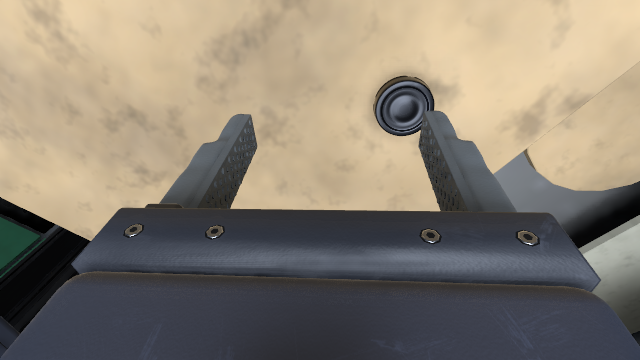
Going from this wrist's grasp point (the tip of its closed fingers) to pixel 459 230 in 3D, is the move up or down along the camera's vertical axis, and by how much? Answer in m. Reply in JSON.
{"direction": "down", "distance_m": 0.038}

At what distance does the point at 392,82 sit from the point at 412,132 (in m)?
0.05

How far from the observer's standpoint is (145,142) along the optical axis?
312mm

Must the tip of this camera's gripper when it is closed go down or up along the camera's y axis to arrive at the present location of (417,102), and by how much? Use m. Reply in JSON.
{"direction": "up", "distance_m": 0.038}

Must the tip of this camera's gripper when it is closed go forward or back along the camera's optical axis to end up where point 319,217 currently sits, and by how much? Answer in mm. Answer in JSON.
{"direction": "back", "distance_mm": 85}

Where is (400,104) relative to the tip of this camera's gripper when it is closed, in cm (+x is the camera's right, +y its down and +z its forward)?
(5.9, -3.7, 9.8)

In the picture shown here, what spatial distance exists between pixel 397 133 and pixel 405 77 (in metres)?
0.05

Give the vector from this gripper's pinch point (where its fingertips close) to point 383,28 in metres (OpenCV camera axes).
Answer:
(0.041, -0.091, 0.080)

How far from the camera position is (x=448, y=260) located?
2.55 inches

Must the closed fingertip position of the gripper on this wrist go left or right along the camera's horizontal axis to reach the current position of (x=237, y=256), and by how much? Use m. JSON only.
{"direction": "left", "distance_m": 0.026}

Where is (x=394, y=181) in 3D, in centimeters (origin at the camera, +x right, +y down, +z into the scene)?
(7.5, 0.2, 31.5)

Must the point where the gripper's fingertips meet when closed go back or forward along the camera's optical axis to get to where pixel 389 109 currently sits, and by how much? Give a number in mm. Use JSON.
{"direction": "forward", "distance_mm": 102}

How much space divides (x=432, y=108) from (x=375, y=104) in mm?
47

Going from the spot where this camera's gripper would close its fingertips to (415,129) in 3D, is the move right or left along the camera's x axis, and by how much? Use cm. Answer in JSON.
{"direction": "right", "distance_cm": 7.5}

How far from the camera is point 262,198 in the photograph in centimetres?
33.9

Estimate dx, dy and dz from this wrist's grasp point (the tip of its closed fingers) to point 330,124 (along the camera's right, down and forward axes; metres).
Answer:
(0.002, -0.025, 0.126)

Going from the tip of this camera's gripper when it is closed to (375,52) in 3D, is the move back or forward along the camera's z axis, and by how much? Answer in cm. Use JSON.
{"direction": "forward", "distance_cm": 9.0}

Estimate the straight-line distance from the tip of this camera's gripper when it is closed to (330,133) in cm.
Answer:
13.2

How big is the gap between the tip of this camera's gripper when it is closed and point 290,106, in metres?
0.13

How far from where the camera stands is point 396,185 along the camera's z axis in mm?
318
